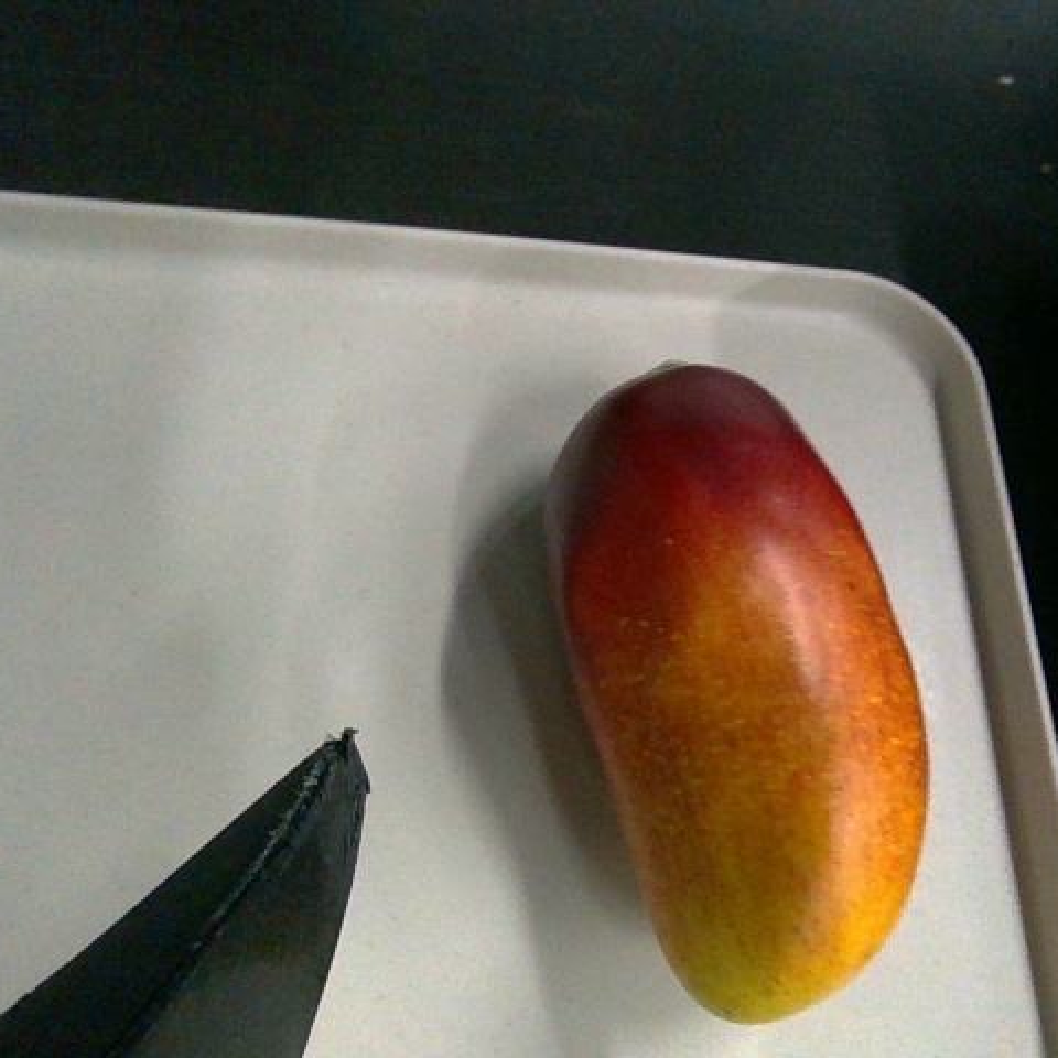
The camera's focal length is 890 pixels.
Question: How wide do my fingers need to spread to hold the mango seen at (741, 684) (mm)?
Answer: 53

